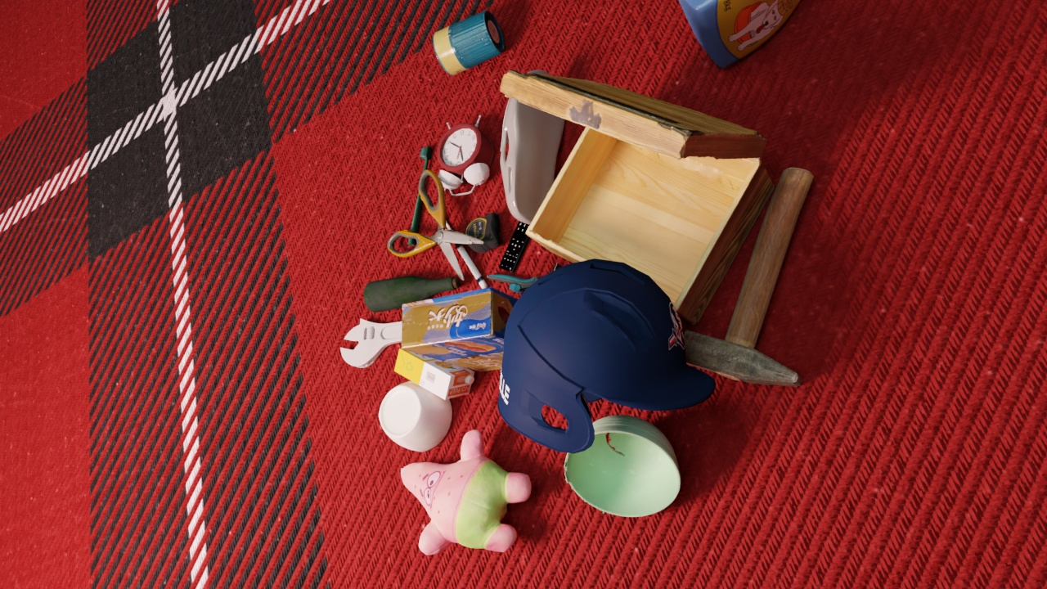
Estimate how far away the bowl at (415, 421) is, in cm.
120.8
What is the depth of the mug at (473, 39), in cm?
135.8
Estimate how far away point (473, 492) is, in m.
1.072
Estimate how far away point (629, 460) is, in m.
0.959
